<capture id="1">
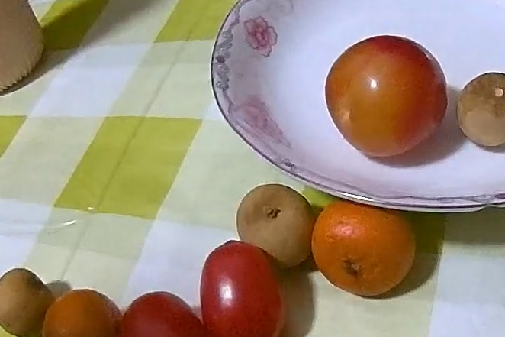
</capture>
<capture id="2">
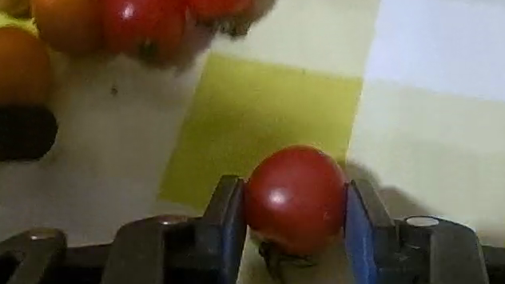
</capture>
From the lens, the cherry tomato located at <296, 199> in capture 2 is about 13.8 centimeters away.
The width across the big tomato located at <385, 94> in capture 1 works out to 4.3 centimeters.
